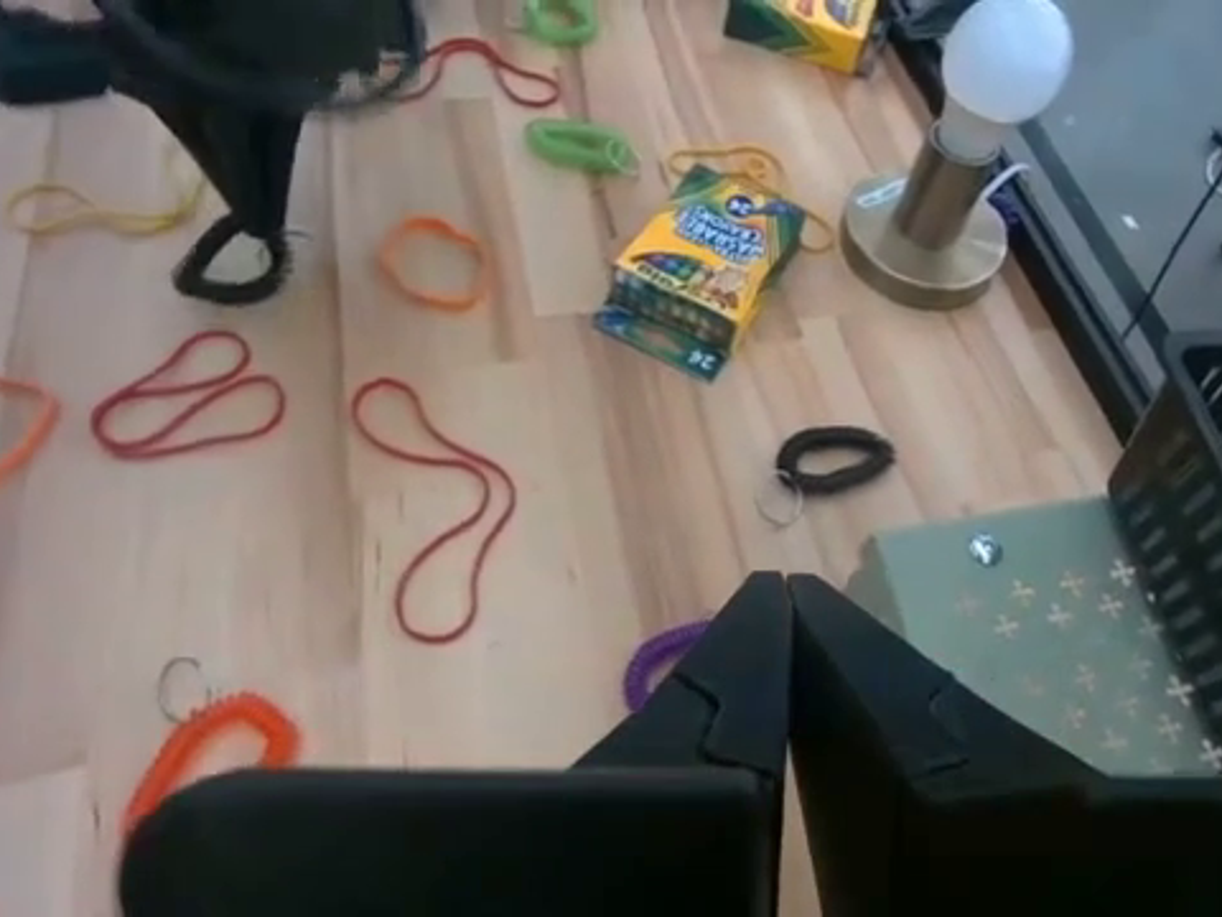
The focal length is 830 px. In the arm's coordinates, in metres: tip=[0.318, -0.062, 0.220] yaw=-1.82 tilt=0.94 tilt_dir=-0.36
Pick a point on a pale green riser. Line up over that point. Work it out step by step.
Pale green riser: pixel (1060, 635)
Spot straight below the gripper: (653, 852)
Error right in the image ≈ 0.089 m
Error up in the image ≈ 0.032 m
Image right, in the arm's axes = (cos(yaw), sin(yaw)) = (cos(-1.82), sin(-1.82)) = (-0.247, -0.969)
Image up, in the arm's axes = (-sin(yaw), cos(yaw)) = (0.969, -0.247)
Move = error right × image right + error up × image up = 0.089 × (-0.247, -0.969) + 0.032 × (0.969, -0.247) = (0.009, -0.094) m
Target = tip + move = (0.318, -0.062) + (0.009, -0.094) = (0.327, -0.156) m
Length of the move = √(0.009² + (-0.094)²) = 0.094 m
Already lined up (within 0.02 m)? 0.094 ≥ 0.02, so no
